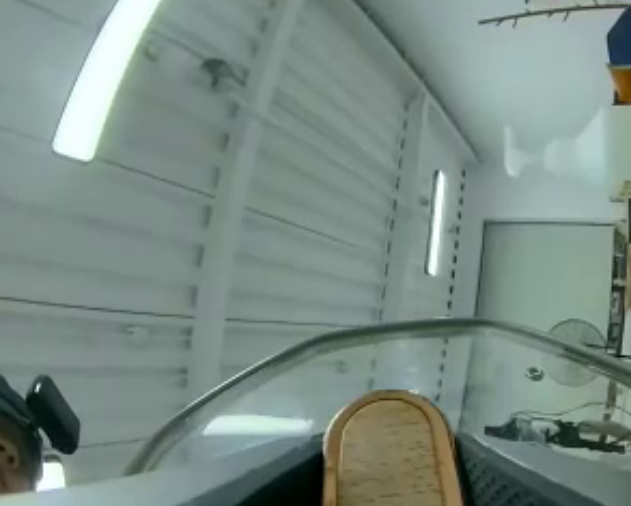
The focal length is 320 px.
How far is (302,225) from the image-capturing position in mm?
2584

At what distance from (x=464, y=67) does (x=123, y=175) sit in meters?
3.268

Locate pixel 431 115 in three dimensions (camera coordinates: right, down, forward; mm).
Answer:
(1398, -1775, 3782)

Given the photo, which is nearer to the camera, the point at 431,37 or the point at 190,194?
the point at 190,194

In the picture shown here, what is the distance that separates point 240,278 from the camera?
2216 millimetres

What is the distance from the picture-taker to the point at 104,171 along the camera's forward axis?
1639 millimetres

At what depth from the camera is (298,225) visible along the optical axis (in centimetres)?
254.7

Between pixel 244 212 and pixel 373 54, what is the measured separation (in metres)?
2.223

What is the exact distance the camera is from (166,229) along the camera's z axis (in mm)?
1884

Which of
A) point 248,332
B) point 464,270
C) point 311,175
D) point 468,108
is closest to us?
point 248,332

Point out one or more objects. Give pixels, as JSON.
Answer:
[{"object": "glass dome", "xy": [614, 380]}]

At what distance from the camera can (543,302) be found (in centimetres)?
367.2

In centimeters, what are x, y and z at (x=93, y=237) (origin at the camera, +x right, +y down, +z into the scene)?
(-115.7, -9.1, 161.6)

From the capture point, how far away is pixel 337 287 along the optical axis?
9.364 feet

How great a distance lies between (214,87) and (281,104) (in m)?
0.767

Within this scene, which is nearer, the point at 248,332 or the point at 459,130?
the point at 248,332

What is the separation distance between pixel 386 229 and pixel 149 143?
91.18 inches

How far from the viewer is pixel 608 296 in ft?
10.101
